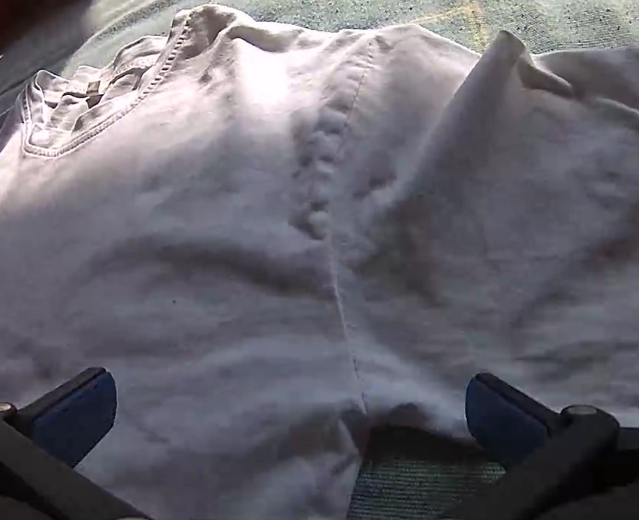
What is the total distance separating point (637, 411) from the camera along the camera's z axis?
0.13 meters

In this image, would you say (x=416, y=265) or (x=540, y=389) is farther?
(x=416, y=265)

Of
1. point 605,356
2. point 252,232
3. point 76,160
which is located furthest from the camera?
point 76,160

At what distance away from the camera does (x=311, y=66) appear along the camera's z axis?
25.2 centimetres

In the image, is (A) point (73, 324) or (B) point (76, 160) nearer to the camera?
(A) point (73, 324)

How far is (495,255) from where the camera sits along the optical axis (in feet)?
0.57

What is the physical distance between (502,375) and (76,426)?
0.12 m

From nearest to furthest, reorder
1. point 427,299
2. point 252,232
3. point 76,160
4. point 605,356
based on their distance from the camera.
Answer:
point 605,356 < point 427,299 < point 252,232 < point 76,160

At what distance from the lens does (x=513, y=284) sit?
0.17m

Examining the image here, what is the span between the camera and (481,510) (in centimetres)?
6.3

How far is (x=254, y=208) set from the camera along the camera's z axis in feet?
0.72

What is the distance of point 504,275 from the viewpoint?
16.9cm

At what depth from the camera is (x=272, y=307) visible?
196 mm

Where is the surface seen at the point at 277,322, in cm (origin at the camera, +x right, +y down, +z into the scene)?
(-1.5, 2.2, 19.2)

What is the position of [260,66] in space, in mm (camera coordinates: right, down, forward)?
(-30, -99, 265)

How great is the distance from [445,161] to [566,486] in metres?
0.14

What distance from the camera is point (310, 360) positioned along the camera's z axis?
179 mm

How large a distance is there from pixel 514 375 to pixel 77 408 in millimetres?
120

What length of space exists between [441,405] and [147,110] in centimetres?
23.1

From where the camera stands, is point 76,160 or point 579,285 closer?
point 579,285

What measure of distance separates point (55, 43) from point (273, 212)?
0.39 meters

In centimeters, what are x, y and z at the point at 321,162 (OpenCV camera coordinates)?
(0.1, -3.9, 21.7)

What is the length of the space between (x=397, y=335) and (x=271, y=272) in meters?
0.06
